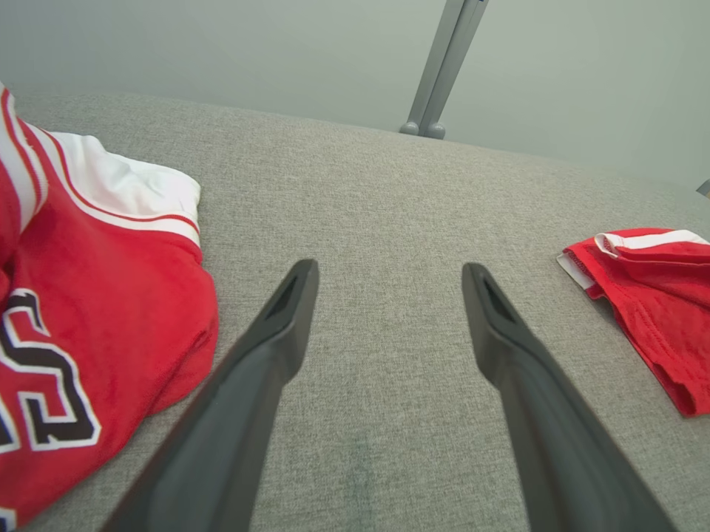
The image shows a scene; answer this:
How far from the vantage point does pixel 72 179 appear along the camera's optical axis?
0.205 meters

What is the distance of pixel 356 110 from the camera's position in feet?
1.939

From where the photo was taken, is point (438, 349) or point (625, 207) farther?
point (625, 207)

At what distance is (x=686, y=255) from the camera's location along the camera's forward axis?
25.5 centimetres

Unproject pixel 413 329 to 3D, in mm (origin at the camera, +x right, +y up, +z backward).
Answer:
(34, -37, -210)

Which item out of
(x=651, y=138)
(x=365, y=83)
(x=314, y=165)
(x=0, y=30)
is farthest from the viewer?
(x=651, y=138)

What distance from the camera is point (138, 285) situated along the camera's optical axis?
0.169 m

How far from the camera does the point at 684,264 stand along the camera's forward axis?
0.834ft

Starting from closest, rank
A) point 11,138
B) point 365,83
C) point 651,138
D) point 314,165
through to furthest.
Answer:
point 11,138, point 314,165, point 365,83, point 651,138

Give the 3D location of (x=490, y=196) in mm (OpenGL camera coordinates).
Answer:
(124, 64, -324)

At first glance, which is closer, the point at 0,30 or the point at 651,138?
the point at 0,30

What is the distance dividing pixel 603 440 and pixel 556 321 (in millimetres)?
204

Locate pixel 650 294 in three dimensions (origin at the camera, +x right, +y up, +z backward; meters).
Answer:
(0.224, -0.022, -0.257)

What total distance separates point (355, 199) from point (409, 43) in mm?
389

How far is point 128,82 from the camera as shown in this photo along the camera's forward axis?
0.465m

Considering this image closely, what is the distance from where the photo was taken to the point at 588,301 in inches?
10.23

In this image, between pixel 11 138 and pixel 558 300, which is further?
pixel 558 300

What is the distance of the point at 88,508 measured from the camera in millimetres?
136

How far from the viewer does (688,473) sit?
193 mm

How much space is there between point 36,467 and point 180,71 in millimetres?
492

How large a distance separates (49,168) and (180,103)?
0.534 feet

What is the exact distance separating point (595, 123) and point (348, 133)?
647 millimetres

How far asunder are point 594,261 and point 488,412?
166 millimetres
